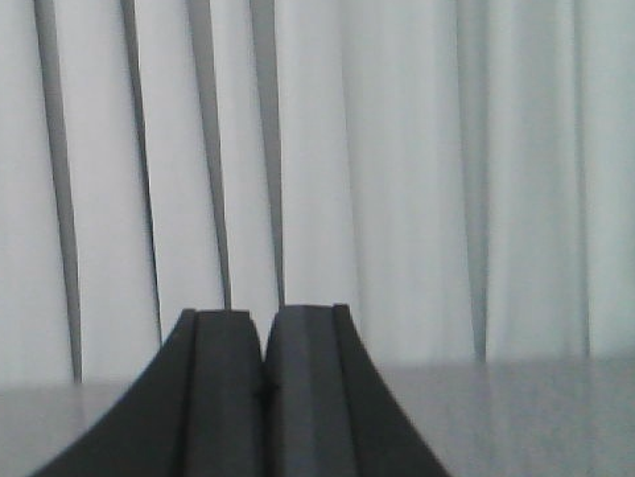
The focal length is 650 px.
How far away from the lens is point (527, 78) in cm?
77.2

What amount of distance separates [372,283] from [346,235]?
7.3cm

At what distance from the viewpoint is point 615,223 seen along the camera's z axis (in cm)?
80.5

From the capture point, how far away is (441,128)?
76.9 centimetres

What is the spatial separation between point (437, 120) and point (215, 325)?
2.282ft

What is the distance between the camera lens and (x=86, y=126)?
722 millimetres

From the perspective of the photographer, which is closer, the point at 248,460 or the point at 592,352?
the point at 248,460

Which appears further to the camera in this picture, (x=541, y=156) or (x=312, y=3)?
(x=541, y=156)

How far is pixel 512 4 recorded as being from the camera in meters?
0.75

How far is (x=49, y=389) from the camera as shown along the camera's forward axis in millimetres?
747

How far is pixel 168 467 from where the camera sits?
72 millimetres

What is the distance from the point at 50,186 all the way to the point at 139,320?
188mm

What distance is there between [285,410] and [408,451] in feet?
0.05

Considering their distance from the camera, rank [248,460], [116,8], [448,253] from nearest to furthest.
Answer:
[248,460]
[116,8]
[448,253]

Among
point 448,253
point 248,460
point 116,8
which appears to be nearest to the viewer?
point 248,460

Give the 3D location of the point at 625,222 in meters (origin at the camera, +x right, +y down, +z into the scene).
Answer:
(0.358, -0.020, 0.804)

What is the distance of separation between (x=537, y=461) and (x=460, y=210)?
31.1cm

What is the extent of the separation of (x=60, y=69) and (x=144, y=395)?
733 millimetres

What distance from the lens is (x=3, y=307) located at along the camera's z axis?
0.74 meters

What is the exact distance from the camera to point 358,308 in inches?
31.16

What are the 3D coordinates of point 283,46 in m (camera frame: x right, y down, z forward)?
(-0.038, -0.217, 0.727)

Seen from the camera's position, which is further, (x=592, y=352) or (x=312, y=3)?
(x=592, y=352)

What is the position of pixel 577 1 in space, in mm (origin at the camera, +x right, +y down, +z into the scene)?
(310, -283, 794)
